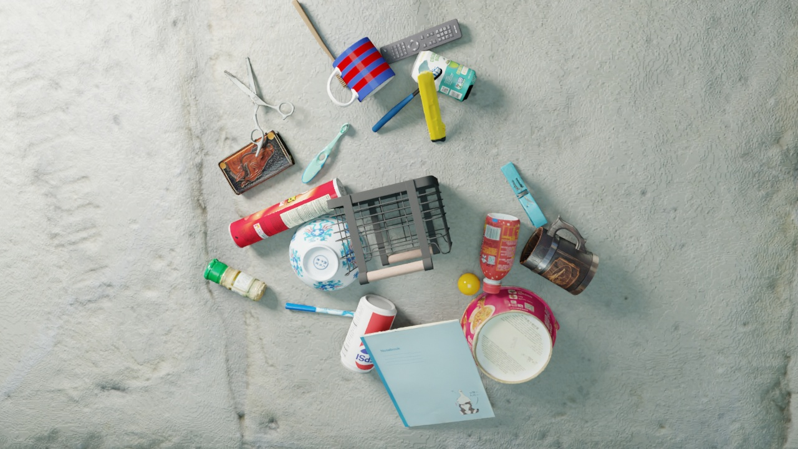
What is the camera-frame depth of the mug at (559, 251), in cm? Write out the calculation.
Edges: (531, 234), (594, 275)
Physical size parallel to the image plane ≈ 12.7 cm
Size in pixels = √((594 - 531)² + (275 - 234)²) = 75 px
Focal length ≈ 570 px
Depth = focal length × physical size / size in pixels = 570 × 12.7 / 75 = 96.5 cm
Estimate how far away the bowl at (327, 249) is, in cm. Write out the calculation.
Edges: (325, 216), (325, 291)
Physical size parallel to the image plane ≈ 13.3 cm
Size in pixels = 291 - 216 = 75 px
Depth = focal length × physical size / size in pixels = 570 × 13.3 / 75 = 101.1 cm
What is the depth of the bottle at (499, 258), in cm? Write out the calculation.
Edges: (504, 214), (491, 294)
Physical size parallel to the image plane ≈ 14.2 cm
Size in pixels = √((504 - 491)² + (294 - 214)²) = 81 px
Depth = focal length × physical size / size in pixels = 570 × 14.2 / 81 = 99.9 cm
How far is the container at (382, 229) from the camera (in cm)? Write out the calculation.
Edges: (327, 205), (437, 179)
Physical size parallel to the image plane ≈ 18.2 cm
Size in pixels = √((437 - 327)² + (205 - 179)²) = 113 px
Depth = focal length × physical size / size in pixels = 570 × 18.2 / 113 = 91.8 cm
